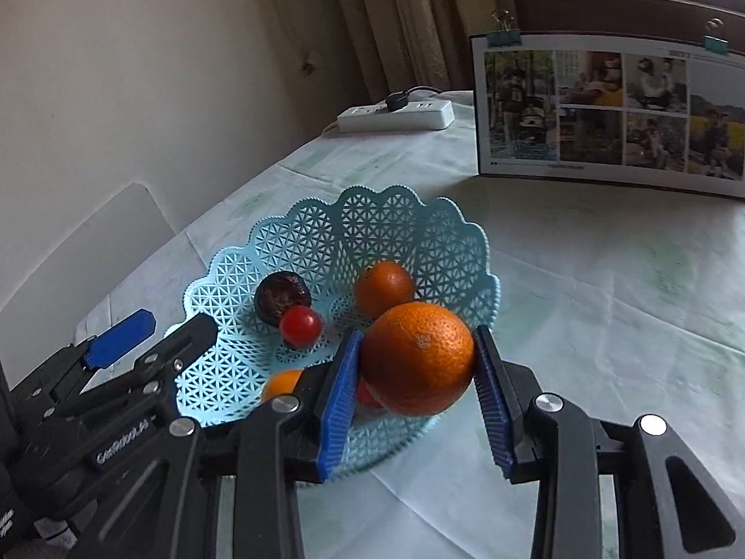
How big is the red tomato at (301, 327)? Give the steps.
Physical size ≈ 2.8 cm
Edge pixels: (284, 312), (316, 341)
Apparent size = √((316 − 284)² + (341 − 312)²) = 43 px
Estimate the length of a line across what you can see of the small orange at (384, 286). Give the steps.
Physical size ≈ 3.9 cm
Edge pixels: (355, 301), (409, 274)
Apparent size = √((409 − 355)² + (301 − 274)²) = 60 px
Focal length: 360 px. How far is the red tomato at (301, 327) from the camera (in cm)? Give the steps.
Distance = focal length × physical size / apparent size = 360 × 2.8 / 43 = 23.4 cm
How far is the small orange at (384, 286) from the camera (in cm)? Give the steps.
Distance = focal length × physical size / apparent size = 360 × 3.9 / 60 = 23.4 cm
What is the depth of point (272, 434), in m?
0.063
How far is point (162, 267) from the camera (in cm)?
37.1
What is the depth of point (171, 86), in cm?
55.9
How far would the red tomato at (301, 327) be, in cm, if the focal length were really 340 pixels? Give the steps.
Distance = focal length × physical size / apparent size = 340 × 2.8 / 43 = 22.1 cm
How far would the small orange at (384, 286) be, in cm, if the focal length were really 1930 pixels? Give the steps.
Distance = focal length × physical size / apparent size = 1930 × 3.9 / 60 = 125.5 cm
